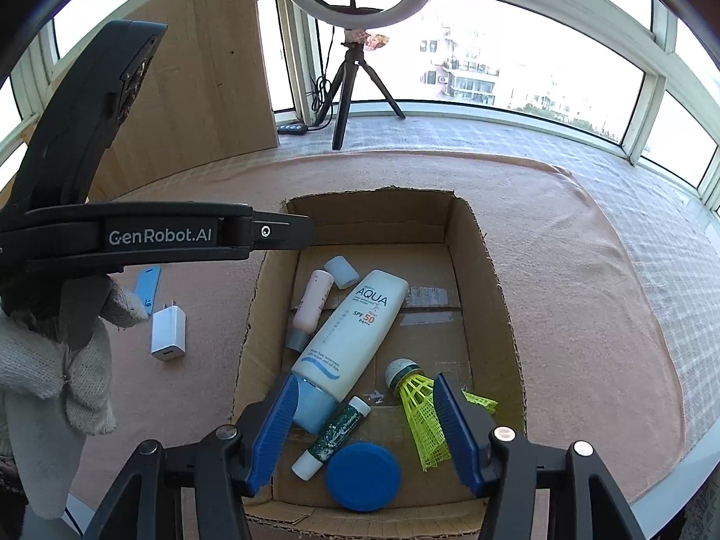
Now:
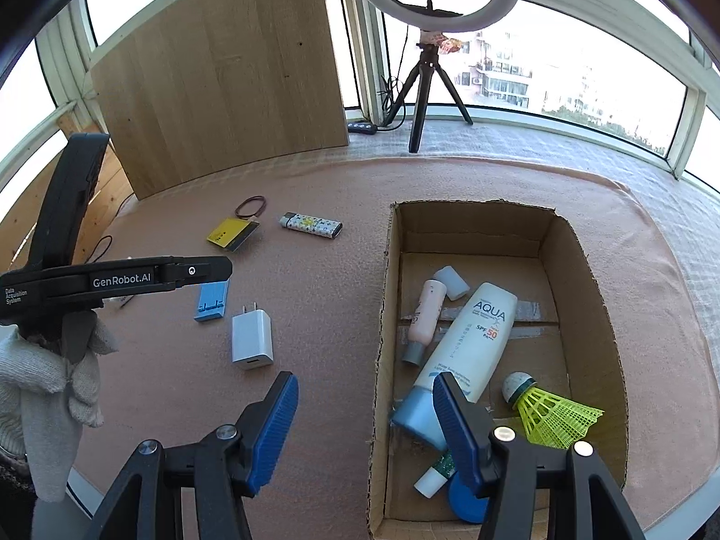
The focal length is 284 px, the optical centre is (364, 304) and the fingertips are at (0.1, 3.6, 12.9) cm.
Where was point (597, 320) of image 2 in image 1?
[492, 302]
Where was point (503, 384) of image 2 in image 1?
[385, 371]
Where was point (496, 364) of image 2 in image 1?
[375, 349]
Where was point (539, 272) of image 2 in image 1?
[443, 257]
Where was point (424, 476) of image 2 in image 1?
[299, 459]
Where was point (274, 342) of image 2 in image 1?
[186, 335]
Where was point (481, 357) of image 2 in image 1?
[355, 342]
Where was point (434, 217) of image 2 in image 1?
[327, 209]
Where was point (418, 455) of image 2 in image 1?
[300, 440]
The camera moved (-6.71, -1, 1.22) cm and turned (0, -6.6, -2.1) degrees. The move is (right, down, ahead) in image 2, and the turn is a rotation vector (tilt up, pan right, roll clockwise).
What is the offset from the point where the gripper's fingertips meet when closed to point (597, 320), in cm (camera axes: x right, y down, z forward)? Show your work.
Same point in image 1: (492, 302)
Lens distortion: too large to triangulate
Estimated depth ≈ 16.3 cm
Right of the camera ≈ 17.9 cm
Down from the camera ≈ 1.2 cm
Offset = (right, down, depth) - fingertips = (17.9, 1.2, 16.3) - (0.1, 3.6, 12.9) = (17.8, -2.4, 3.4) cm
Between the fingers? no
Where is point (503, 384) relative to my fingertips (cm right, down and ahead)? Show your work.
Same point in image 1: (385, 371)
Lens distortion: too large to triangulate
Estimated depth ≈ 18.7 cm
Right of the camera ≈ 10.4 cm
Down from the camera ≈ 6.0 cm
Offset = (right, down, depth) - fingertips = (10.4, 6.0, 18.7) - (0.1, 3.6, 12.9) = (10.3, 2.4, 5.8) cm
Between the fingers? no
